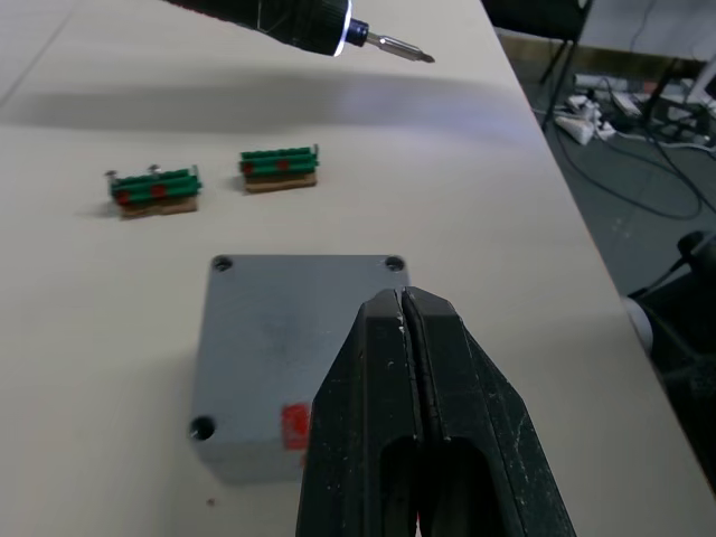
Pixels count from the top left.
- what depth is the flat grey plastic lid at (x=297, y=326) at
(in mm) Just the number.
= 143
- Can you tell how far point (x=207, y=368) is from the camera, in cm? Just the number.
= 13.4
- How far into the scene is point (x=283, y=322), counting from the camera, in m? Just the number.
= 0.144
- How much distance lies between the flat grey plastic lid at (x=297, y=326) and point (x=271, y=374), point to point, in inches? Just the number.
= 0.7
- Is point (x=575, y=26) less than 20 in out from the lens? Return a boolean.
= false
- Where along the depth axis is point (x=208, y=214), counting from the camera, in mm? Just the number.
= 242
